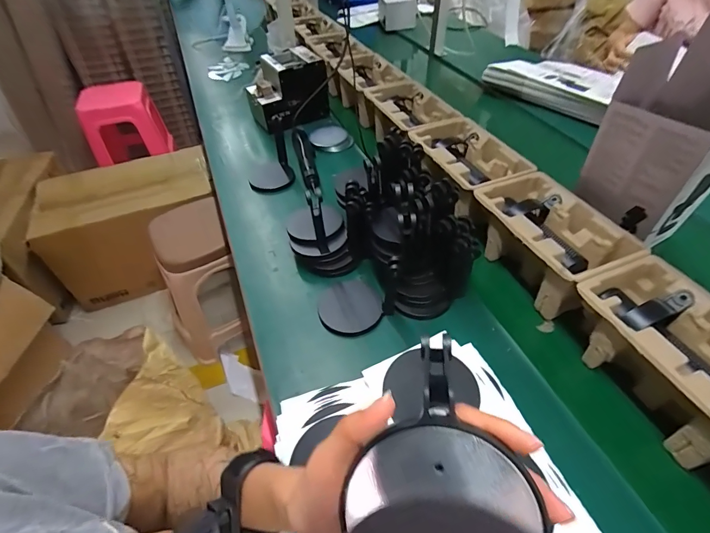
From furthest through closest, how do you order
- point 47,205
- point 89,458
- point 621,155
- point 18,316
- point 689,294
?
1. point 47,205
2. point 18,316
3. point 621,155
4. point 689,294
5. point 89,458

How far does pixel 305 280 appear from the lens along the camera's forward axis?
64.7cm

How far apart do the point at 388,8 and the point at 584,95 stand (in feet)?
2.759

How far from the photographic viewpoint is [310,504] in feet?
0.674

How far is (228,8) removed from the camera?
1488mm

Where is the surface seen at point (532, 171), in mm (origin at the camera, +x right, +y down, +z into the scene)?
(310, -167, 661)

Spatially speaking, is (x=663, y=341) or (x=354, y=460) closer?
(x=354, y=460)

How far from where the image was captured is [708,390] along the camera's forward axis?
392 millimetres

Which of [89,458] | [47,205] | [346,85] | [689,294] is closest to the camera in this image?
[89,458]

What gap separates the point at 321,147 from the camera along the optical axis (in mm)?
919

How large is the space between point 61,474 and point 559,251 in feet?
1.907

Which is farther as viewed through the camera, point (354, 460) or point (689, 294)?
point (689, 294)

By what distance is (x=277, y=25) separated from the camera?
3.815 feet

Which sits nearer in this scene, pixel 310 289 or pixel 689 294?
pixel 689 294

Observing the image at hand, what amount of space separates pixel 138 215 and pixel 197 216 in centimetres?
19.8

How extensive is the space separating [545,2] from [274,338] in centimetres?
212.1

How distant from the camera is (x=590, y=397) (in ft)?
1.823

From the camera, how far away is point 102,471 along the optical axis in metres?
0.292

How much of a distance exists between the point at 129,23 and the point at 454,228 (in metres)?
2.336

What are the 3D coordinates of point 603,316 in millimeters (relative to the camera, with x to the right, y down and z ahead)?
(305, 61, 464)

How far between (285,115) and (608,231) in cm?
75.4

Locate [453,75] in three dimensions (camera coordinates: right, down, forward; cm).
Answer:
(34.7, -67.4, 133.7)

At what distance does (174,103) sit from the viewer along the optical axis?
2.311 m
